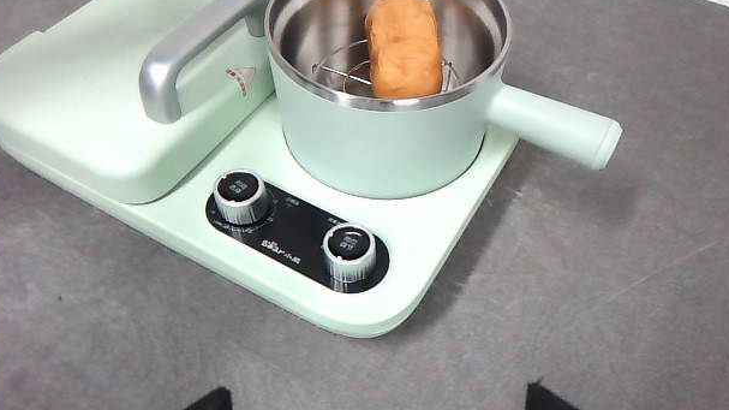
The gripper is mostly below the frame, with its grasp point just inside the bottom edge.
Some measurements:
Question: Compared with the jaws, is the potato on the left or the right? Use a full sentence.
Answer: To center on the potato, the arm must translate right.

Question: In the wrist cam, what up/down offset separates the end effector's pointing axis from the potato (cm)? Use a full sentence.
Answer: Aligning the fingers with the potato, as seen in the wrist camera, takes a vertical move of 8.3cm up.

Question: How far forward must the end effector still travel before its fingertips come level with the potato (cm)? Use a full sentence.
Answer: Only counting the approach direction, the potato is forward of the fingertip plane by 27.0cm.

